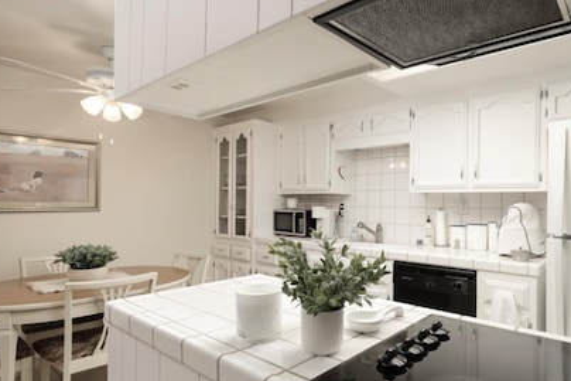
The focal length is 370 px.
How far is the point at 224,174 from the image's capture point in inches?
166

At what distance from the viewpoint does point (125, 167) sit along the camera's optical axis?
380 cm

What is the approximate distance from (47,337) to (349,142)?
252 centimetres

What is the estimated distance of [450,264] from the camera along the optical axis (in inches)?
84.8

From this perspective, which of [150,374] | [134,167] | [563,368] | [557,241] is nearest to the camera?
[563,368]

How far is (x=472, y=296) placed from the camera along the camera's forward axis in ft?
6.70

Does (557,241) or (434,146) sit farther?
(434,146)

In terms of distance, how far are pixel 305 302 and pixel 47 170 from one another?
3277mm

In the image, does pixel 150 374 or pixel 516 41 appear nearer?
pixel 516 41

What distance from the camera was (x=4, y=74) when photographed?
3.25m

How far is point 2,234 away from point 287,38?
3.24 meters

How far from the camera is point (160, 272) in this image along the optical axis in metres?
2.90

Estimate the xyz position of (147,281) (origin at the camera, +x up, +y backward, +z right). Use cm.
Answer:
(-54, -229, -79)

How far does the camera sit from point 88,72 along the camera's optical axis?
2605 millimetres

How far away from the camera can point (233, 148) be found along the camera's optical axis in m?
4.08

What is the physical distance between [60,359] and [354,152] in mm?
2629

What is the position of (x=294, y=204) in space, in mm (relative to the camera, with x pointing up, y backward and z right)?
(-155, -3801, 125)

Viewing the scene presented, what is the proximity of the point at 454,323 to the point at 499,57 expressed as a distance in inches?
63.5

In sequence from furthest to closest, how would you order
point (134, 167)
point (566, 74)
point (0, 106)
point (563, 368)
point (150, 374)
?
point (134, 167), point (0, 106), point (566, 74), point (150, 374), point (563, 368)

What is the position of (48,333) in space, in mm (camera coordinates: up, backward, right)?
(-899, -2481, -1439)

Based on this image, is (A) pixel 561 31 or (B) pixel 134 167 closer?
(A) pixel 561 31

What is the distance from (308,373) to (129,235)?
3.42 meters

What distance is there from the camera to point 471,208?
264cm
